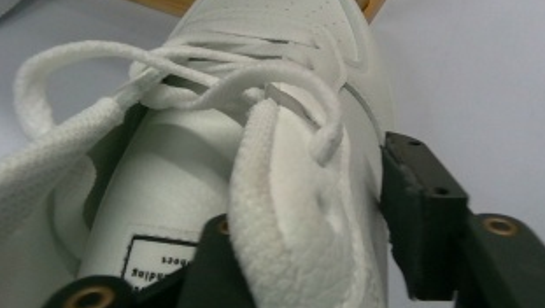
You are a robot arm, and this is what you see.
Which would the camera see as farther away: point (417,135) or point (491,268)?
point (417,135)
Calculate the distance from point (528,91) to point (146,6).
24.7 cm
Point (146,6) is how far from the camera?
26.9 cm
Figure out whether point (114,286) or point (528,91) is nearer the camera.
point (114,286)
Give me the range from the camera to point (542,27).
21.7 cm
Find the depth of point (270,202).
6.7 cm
